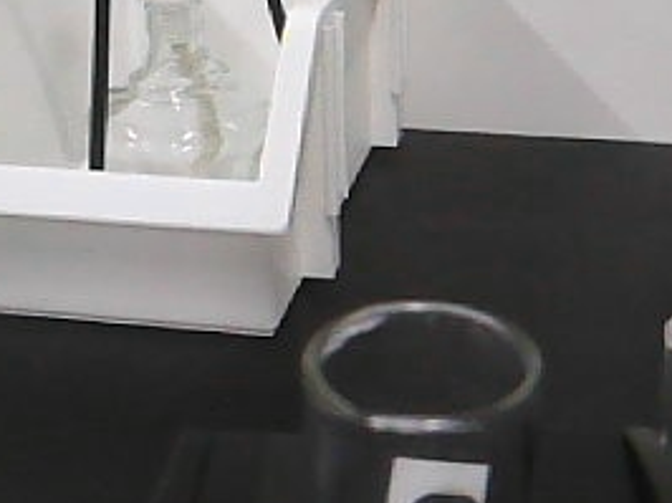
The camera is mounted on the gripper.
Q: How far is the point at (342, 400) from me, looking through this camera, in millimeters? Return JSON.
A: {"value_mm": 95}
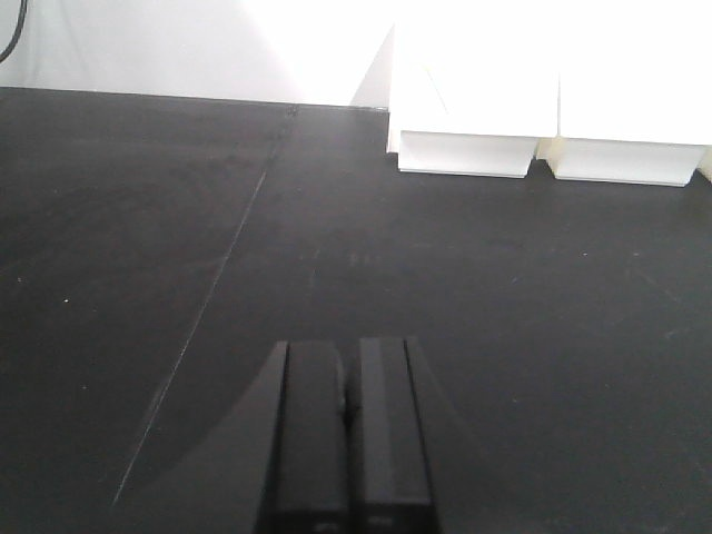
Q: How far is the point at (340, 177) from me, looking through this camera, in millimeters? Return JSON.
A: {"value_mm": 549}
